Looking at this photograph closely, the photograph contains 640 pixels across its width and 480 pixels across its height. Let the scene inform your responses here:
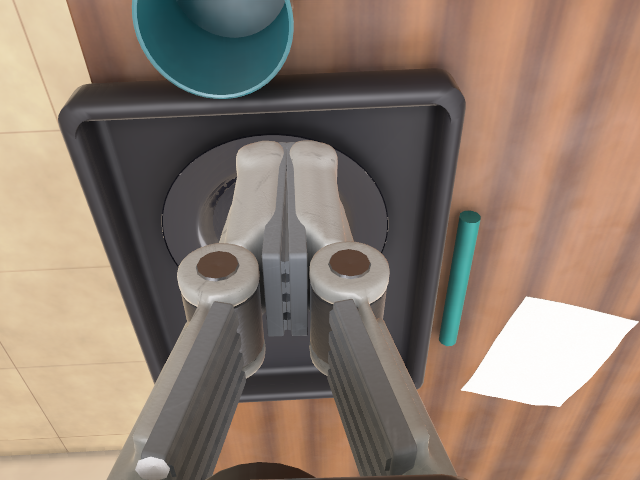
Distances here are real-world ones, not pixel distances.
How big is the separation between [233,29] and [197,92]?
0.078 meters

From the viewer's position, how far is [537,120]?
36.8cm

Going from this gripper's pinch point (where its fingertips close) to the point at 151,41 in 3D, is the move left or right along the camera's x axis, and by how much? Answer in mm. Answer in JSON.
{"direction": "left", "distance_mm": 70}

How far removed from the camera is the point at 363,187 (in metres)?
0.370

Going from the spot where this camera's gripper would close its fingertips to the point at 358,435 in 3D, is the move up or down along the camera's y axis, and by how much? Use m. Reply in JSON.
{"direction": "down", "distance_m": 0.039}

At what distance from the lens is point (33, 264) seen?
4.687 ft

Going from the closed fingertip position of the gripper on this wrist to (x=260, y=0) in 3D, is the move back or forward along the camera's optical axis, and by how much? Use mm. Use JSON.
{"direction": "forward", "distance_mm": 173}

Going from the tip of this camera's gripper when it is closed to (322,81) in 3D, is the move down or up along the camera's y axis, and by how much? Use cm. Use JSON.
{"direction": "up", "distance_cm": 8.7}

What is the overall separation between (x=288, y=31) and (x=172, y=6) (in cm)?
8.8

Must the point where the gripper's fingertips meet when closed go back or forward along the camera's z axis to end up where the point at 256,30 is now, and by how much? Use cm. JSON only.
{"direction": "forward", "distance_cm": 18.4}

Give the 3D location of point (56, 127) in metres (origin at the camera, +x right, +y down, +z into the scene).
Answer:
(-0.568, -0.242, 1.184)

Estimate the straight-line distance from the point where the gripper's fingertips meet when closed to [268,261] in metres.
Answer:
0.032

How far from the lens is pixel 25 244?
1.385 metres

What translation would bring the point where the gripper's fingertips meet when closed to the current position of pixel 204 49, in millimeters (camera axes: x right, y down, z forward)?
(-55, -97, 163)

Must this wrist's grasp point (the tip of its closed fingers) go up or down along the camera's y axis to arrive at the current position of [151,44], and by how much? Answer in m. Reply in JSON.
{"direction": "up", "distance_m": 0.083}

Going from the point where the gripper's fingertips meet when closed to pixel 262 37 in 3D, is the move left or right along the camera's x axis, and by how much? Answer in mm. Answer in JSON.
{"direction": "left", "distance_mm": 24}

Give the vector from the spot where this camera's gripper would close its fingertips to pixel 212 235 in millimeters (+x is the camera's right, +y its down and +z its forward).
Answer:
(-70, 4, 264)

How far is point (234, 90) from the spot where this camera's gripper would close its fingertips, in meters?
0.149

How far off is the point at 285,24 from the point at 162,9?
6.4 centimetres

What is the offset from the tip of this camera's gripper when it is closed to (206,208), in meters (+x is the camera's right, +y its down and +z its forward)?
(-0.071, -0.015, 0.244)
